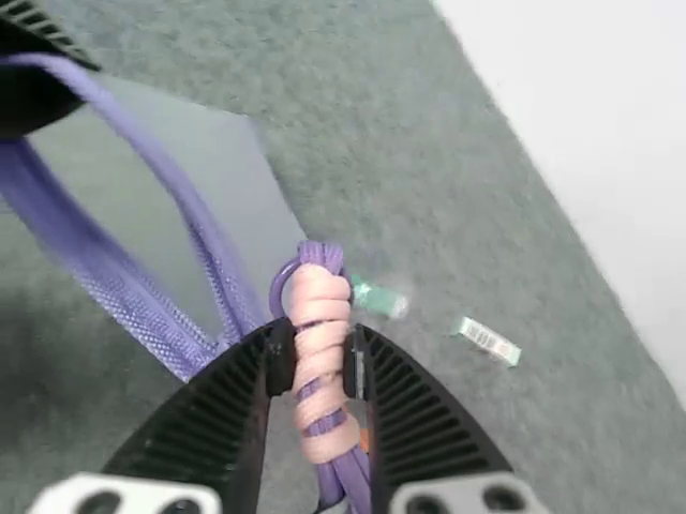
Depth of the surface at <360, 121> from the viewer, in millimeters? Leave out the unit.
441
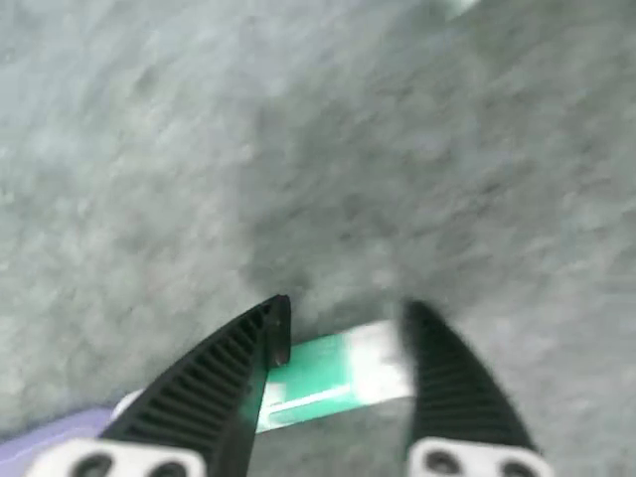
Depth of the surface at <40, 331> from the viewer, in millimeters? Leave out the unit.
134
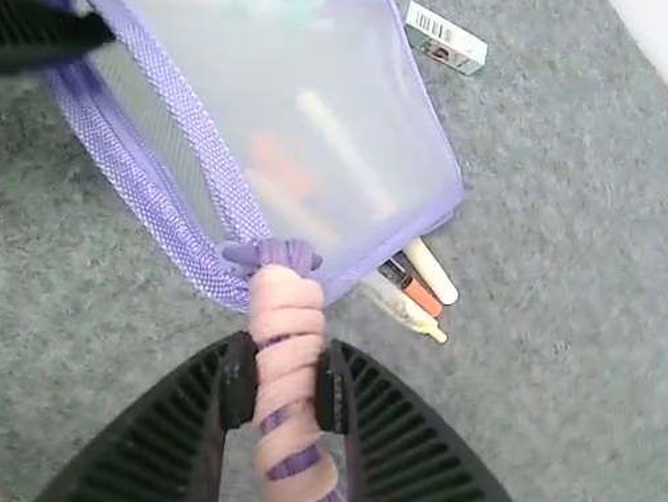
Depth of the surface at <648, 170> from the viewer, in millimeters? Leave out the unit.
452
